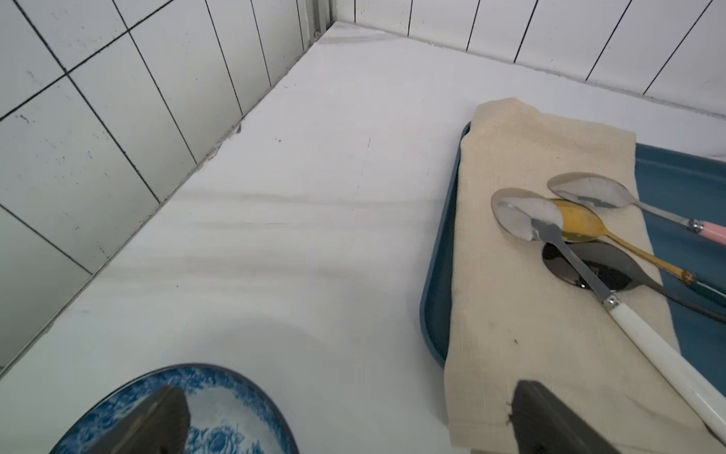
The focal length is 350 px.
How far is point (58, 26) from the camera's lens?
251 millimetres

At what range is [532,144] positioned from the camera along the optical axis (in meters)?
0.313

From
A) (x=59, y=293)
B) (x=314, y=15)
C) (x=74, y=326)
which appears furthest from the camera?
(x=314, y=15)

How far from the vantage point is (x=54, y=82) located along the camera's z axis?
263 mm

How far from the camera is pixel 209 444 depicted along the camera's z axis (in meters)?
0.190

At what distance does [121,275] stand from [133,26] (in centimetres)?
23.3

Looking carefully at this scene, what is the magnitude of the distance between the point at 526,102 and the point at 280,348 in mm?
320

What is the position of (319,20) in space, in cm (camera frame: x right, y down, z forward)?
(-6.1, -26.8, 45.8)

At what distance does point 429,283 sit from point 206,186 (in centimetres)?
19.6

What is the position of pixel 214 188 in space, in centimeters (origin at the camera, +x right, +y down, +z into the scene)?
(-12.6, -3.1, 28.5)

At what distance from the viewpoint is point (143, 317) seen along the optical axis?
0.229 meters

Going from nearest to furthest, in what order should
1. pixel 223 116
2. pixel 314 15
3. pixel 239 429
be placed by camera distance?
pixel 239 429 → pixel 223 116 → pixel 314 15

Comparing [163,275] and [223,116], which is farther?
[223,116]

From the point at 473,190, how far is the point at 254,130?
0.670 ft

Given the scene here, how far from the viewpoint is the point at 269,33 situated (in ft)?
1.388

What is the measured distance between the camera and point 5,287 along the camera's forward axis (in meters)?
0.238

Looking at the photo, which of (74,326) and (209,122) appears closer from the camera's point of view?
(74,326)

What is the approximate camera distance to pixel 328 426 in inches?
7.62

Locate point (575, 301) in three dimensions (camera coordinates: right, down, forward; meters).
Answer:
(0.135, 0.043, 0.238)

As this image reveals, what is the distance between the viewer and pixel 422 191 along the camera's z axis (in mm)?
281

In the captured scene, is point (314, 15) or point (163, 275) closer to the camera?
point (163, 275)

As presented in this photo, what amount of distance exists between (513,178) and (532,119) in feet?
0.296

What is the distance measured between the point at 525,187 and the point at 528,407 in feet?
0.707
